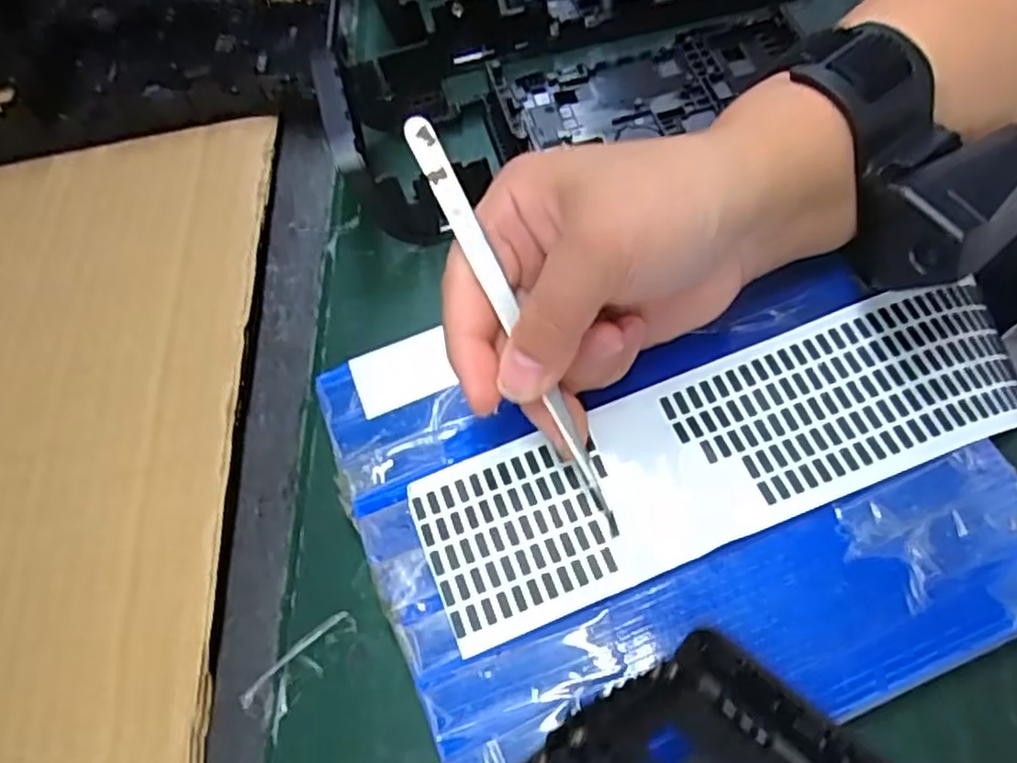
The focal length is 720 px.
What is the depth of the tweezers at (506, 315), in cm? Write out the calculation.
Edge pixels: (410, 116), (618, 533)
Actual size across the view ≈ 14.8 cm
Apparent size = √((618 − 410)² + (533 − 116)²) = 466 px
Depth = focal length × actual size / apparent size = 720 × 14.8 / 466 = 22.9 cm
